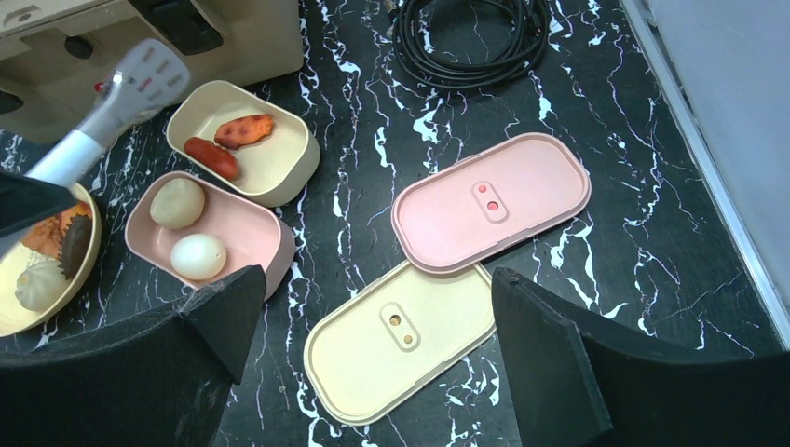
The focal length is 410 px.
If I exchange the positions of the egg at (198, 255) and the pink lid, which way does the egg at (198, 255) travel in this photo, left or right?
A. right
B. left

A. right

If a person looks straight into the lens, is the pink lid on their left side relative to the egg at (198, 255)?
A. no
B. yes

B. yes

